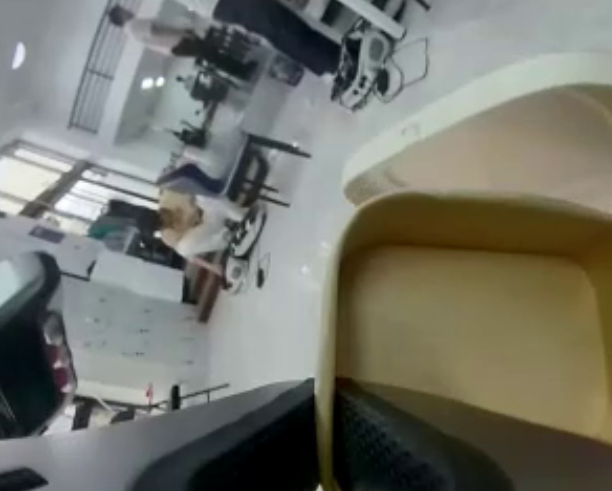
1. State how much farther from the camera the spot at pixel 223,347 is than the spot at pixel 426,1.
1.35 metres
2. Quick one: depth of the spot at pixel 428,22?
1.11 metres
3. Compared with the spot at pixel 105,265, is the spot at pixel 298,278 farther from the camera? (Y/N)
N
4. Range to the spot at pixel 45,233?
3.46 metres
5. Could you estimate how far the spot at pixel 80,288 is from the camera?
2.71 metres
6. How much is the distance from the spot at pixel 428,22 to the spot at pixel 80,288?
3.40 metres
